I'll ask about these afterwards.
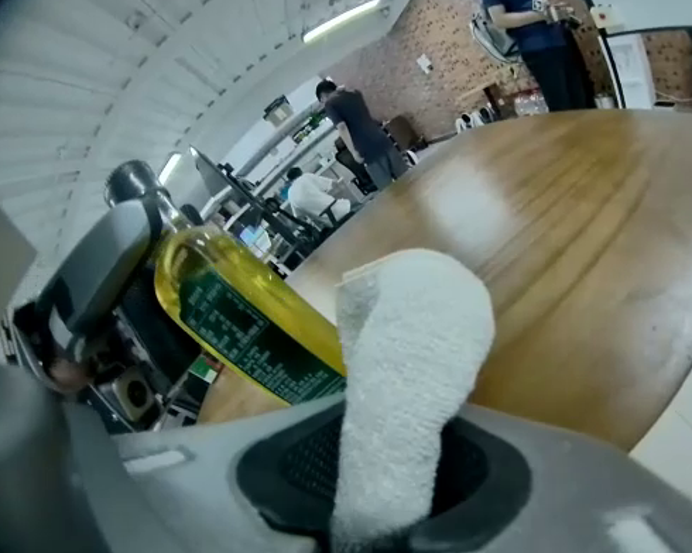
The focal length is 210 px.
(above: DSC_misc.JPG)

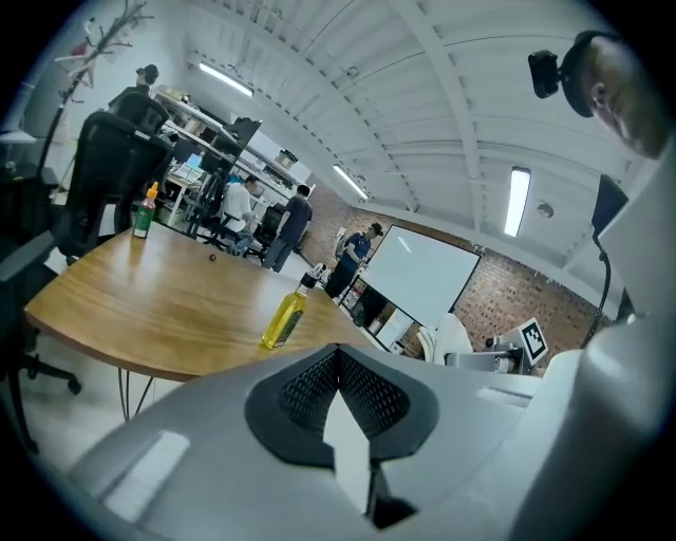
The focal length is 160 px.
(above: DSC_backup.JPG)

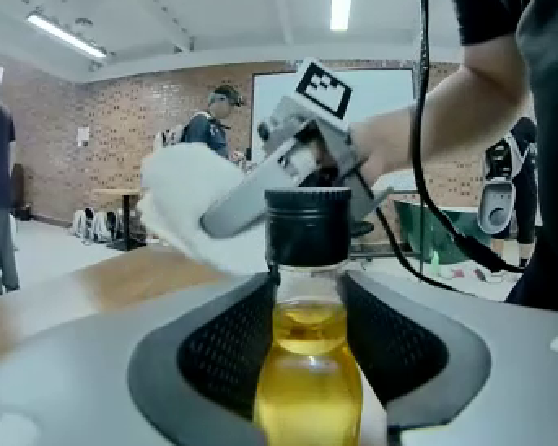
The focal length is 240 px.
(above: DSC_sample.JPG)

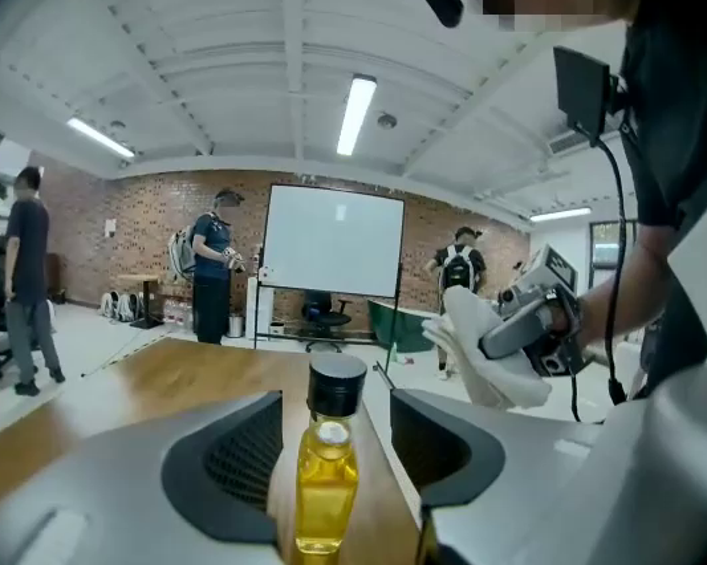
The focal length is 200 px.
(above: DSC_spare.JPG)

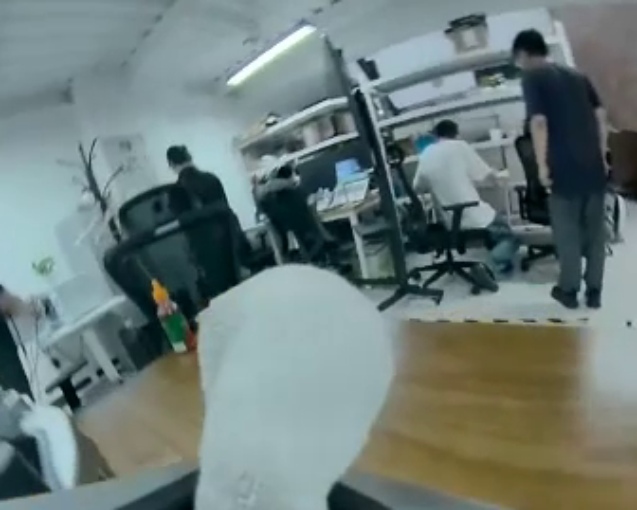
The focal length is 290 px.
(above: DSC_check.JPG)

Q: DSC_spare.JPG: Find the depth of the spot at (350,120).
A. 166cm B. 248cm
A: A
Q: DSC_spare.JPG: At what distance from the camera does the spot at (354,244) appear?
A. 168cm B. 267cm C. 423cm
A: A
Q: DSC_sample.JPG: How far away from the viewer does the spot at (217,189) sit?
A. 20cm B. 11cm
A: A
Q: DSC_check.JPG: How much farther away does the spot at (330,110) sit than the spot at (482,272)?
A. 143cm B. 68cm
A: A
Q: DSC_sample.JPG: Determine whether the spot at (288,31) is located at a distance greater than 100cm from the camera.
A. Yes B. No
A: A
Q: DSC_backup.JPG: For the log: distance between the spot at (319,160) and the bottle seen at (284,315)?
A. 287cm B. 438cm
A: B
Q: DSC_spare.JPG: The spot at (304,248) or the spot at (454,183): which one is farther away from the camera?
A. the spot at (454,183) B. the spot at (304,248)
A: A
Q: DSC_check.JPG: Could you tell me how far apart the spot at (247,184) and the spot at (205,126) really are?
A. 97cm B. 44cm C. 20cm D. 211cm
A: A
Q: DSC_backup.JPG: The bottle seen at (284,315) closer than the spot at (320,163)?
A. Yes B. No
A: A
